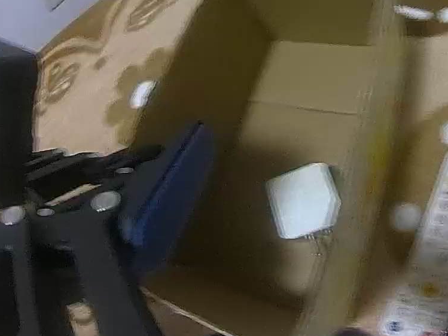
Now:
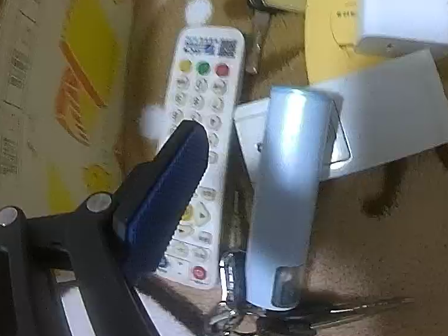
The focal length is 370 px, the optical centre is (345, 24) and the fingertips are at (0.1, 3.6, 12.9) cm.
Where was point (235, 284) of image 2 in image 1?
out of view
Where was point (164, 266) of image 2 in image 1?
[397, 331]
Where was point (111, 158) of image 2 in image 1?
[367, 244]
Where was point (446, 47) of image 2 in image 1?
out of view
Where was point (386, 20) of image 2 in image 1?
out of view
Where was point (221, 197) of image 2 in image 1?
out of view
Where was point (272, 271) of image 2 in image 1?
out of view
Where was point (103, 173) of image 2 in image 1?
[363, 258]
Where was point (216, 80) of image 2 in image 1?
out of view
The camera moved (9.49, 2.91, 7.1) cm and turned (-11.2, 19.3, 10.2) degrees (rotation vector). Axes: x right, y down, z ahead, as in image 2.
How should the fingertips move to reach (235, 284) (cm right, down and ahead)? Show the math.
Same point in image 1: out of view, so can't triangulate
Estimated depth ≈ 14.4 cm
Right of the camera ≈ -5.4 cm
Down from the camera ≈ 12.9 cm
From the fingertips = (right, down, depth) - fingertips = (-5.4, 12.9, 14.4) - (0.1, 3.6, 12.9) = (-5.5, 9.3, 1.5) cm
Would closing now pinch that exact spot? no
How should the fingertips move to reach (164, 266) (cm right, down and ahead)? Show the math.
Same point in image 1: (397, 331)
Lens distortion: too large to triangulate
Estimated depth ≈ 14.9 cm
Right of the camera ≈ -9.7 cm
Down from the camera ≈ 13.0 cm
From the fingertips = (right, down, depth) - fingertips = (-9.7, 13.0, 14.9) - (0.1, 3.6, 12.9) = (-9.8, 9.4, 2.0) cm
Would closing now pinch that exact spot? no
